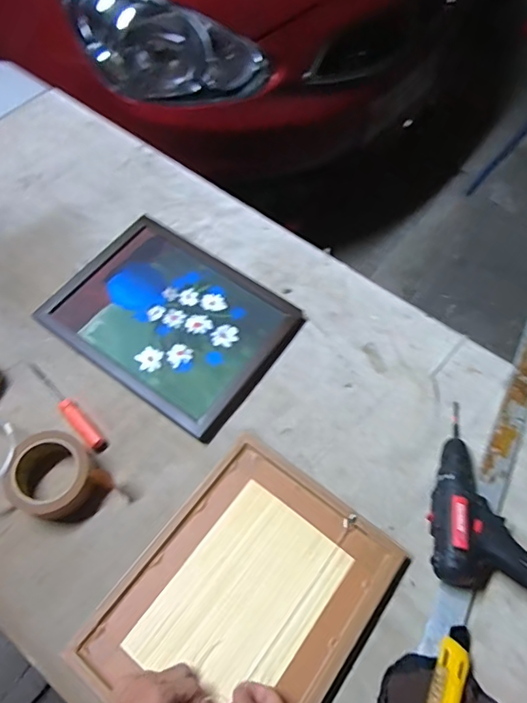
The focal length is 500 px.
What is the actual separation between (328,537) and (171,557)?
0.640 ft

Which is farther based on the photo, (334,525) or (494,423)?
(494,423)

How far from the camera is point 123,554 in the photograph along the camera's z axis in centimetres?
62.2

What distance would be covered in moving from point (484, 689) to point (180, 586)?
360mm

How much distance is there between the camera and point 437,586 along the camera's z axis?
604 mm

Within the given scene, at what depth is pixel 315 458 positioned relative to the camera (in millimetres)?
687

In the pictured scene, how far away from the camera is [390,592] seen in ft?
1.983

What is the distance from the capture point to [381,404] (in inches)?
28.50

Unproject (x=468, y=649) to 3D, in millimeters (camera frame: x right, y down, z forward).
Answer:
(238, 347, 576)

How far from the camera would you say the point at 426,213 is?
196.3 cm

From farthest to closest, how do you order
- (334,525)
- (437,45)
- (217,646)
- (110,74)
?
(437,45)
(110,74)
(334,525)
(217,646)

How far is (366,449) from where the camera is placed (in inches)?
27.36

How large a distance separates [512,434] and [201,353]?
0.461m

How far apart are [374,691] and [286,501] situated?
0.225 meters

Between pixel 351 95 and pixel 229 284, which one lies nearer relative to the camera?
pixel 229 284

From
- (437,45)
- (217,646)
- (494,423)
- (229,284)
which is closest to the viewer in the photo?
(217,646)

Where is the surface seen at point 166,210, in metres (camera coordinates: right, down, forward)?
(-0.174, -0.254, 0.890)

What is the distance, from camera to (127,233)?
0.843 metres

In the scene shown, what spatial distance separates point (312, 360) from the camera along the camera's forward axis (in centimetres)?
75.8

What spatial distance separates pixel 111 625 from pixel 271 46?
3.845 ft

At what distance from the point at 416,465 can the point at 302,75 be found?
98.3 cm

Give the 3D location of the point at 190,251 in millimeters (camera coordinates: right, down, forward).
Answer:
(-122, -169, 834)

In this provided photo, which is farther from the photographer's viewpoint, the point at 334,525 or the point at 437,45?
the point at 437,45
